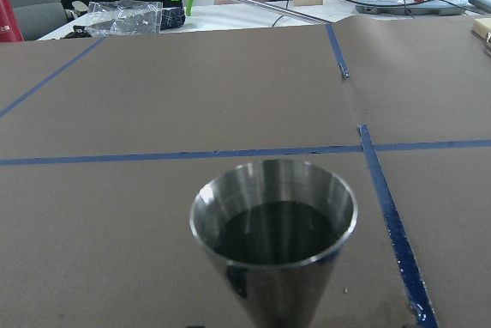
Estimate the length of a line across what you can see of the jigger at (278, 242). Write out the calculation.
True size ~ 4.4 cm
Edge pixels: (193, 203), (332, 267)
Apparent size = sqrt((332 - 193)**2 + (267 - 203)**2) = 153 px
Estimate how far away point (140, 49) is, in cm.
65.0
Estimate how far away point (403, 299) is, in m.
0.217
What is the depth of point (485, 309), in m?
0.207
